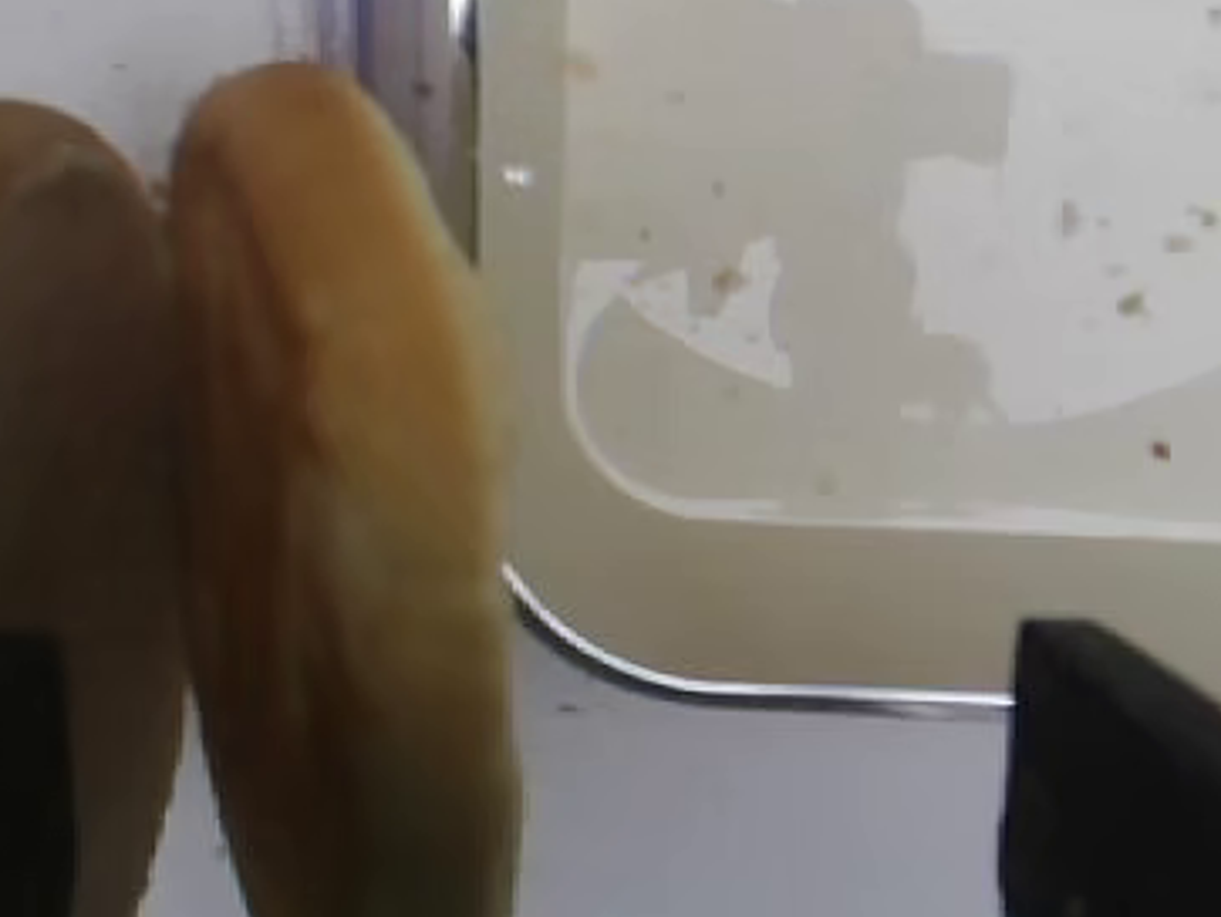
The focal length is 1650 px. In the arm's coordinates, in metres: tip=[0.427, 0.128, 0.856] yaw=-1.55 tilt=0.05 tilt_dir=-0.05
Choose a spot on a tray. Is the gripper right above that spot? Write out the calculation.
Tray: at (1067, 274)
Going straight down, the gripper lands at: (540, 745)
Offset right in the picture ≈ 0.061 m
Offset up in the picture ≈ 0.015 m
Picture right, in the arm's axes = (cos(yaw), sin(yaw)) = (cos(-1.55), sin(-1.55)) = (0.021, -1.000)
Picture up, in the arm's axes = (-sin(yaw), cos(yaw)) = (1.000, 0.021)
Move = offset right · picture right + offset up · picture up = 0.061 · (0.021, -1.000) + 0.015 · (1.000, 0.021) = (0.016, -0.061) m
New position = tip + move = (0.427, 0.128) + (0.016, -0.061) = (0.443, 0.067) m
Length of the move = √(0.016² + (-0.061)²) = 0.063 m
Lined up (within 0.02 m)? 0.063 ≥ 0.02, so no
